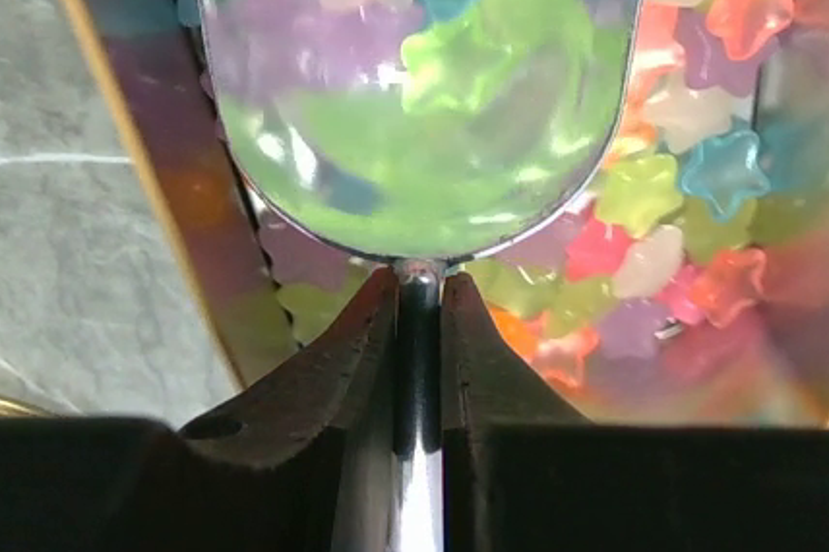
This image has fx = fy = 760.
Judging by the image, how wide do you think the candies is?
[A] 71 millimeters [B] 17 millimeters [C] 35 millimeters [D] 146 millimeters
B
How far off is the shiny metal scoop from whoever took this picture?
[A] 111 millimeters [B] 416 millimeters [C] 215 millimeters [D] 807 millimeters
A
